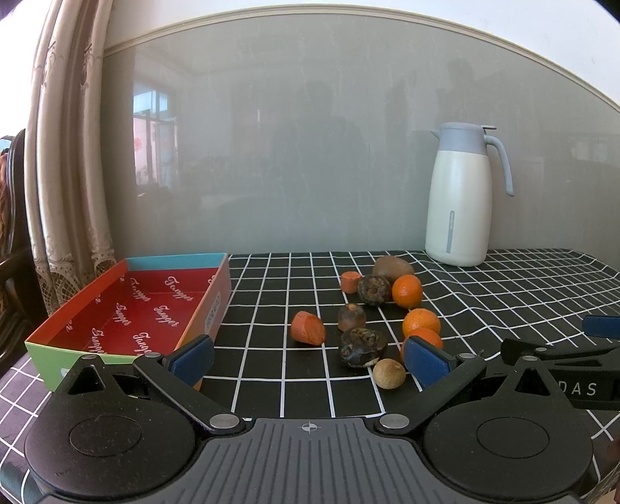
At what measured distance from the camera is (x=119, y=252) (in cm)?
59.7

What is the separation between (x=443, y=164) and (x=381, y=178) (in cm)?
13.5

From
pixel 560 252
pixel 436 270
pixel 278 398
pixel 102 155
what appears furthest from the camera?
pixel 560 252

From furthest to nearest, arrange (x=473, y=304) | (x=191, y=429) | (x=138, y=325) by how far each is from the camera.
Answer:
(x=473, y=304) → (x=138, y=325) → (x=191, y=429)

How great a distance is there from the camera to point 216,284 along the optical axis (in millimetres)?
301

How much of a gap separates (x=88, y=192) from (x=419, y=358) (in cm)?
67.5

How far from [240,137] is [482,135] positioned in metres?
0.462

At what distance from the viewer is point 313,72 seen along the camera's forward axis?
0.488 metres

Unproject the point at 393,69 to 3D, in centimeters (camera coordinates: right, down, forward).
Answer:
(17.3, -41.3, 48.4)

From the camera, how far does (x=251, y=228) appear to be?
1.929 feet

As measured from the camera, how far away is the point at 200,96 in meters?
0.496

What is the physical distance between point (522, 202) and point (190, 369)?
76.7cm

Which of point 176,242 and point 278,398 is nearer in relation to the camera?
point 278,398

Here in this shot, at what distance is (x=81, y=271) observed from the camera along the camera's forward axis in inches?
20.11

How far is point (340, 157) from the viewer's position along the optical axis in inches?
21.49

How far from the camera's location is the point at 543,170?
0.541m

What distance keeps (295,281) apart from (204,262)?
13.9 cm

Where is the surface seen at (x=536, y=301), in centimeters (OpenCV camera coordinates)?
(34.7, 5.1, 34.6)

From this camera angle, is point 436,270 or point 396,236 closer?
point 436,270

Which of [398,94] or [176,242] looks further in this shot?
[176,242]

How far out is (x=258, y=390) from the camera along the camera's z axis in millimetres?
225

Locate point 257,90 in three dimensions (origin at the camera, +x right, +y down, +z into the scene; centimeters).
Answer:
(-10.7, -35.9, 49.8)

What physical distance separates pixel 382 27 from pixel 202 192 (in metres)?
0.535
